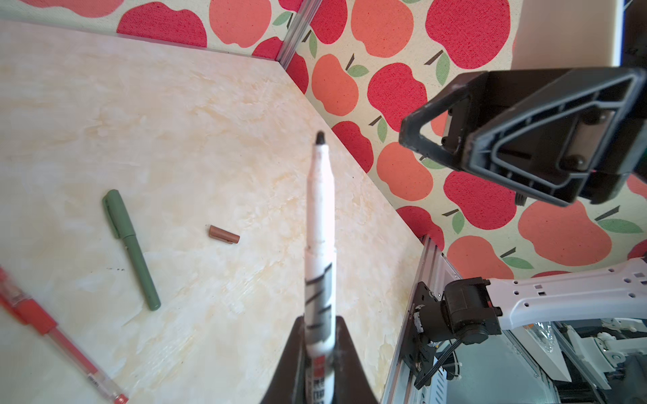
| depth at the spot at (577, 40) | 12 cm |
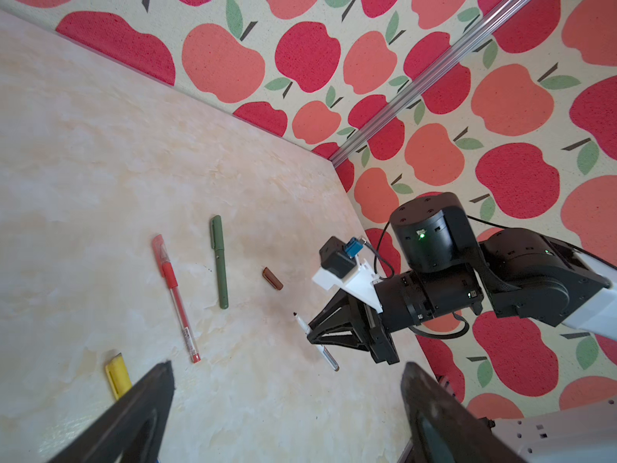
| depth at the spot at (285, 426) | 33 cm |
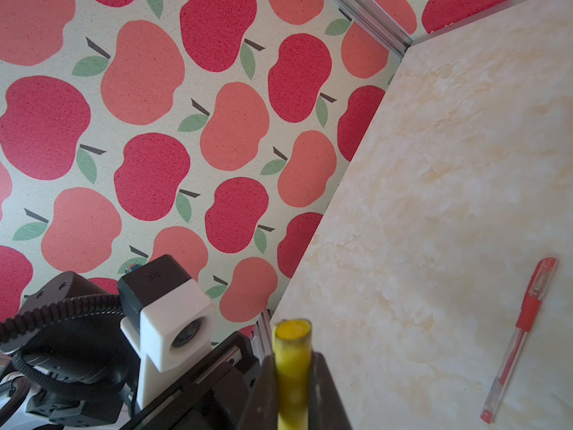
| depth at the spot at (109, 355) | 18 cm |
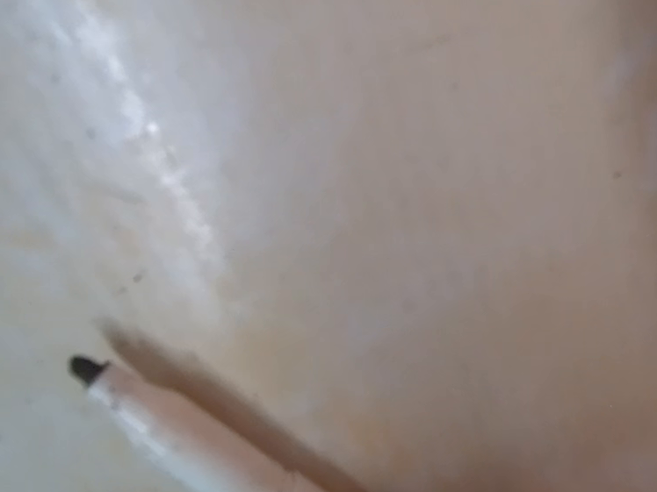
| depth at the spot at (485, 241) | 7 cm |
